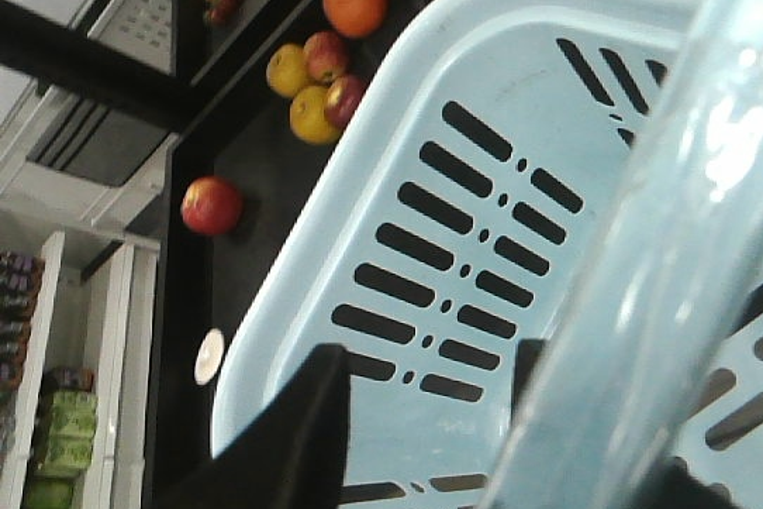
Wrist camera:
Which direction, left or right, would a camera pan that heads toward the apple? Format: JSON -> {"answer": "left"}
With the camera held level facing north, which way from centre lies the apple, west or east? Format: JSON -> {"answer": "west"}
